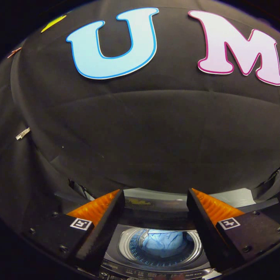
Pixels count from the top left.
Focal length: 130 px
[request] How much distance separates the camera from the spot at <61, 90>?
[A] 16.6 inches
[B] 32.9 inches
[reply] A
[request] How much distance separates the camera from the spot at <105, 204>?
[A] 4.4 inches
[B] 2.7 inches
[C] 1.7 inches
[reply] A
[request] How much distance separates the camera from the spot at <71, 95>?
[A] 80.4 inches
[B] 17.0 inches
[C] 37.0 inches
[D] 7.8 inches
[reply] B
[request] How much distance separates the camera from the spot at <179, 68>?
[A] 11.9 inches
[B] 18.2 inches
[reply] A
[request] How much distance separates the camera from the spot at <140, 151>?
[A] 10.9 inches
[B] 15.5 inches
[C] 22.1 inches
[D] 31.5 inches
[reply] C
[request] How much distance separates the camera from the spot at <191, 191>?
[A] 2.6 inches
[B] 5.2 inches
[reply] B
